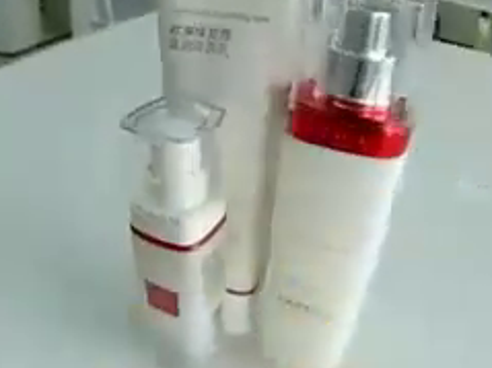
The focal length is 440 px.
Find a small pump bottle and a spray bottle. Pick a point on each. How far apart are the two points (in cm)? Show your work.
Small pump bottle: at (176, 239), depth ~ 14.0 cm
Spray bottle: at (334, 206), depth ~ 12.8 cm
Difference in the image plane ~ 5.0 cm
Depth difference = 14.0 - 12.8 = 1.2 cm
Distance = sqrt(difference in the image plane**2 + depth difference**2) = sqrt(5.0**2 + 1.2**2) = 5.1 cm
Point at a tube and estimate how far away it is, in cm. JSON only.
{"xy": [235, 58], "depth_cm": 13.2}
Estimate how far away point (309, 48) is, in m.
0.12
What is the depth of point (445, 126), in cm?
42.4
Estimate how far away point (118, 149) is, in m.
0.37
